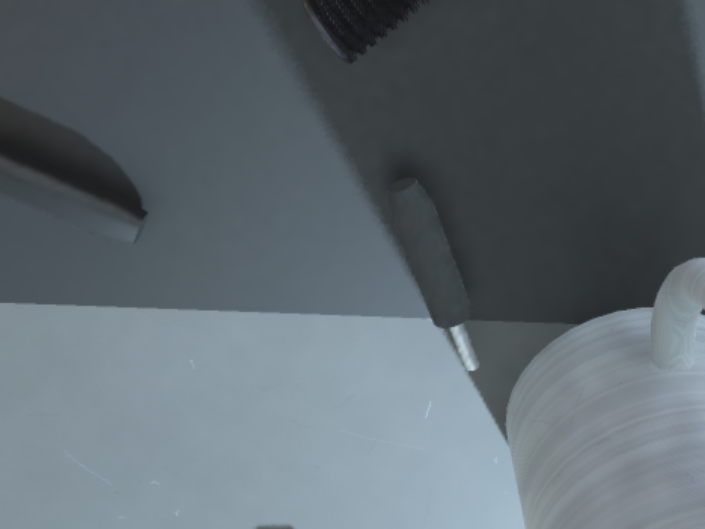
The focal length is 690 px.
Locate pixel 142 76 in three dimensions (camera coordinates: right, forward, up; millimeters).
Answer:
(-47, 159, 42)

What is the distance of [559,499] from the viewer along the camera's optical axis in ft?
0.491

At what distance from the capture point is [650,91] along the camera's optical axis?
0.502 ft

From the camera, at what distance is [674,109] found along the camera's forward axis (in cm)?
15.4

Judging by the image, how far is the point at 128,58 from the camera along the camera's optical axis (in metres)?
0.157

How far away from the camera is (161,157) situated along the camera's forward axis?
0.168m

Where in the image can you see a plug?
(433, 262)

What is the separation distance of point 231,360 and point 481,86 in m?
0.101

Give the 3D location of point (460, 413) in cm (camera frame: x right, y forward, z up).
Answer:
(3.2, 20.1, -4.4)

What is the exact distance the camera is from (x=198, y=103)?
0.161m

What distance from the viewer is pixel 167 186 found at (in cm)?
17.1

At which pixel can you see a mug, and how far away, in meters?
[653, 460], 0.137 meters

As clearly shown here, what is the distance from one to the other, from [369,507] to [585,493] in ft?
0.310

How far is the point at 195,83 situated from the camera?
0.522 ft
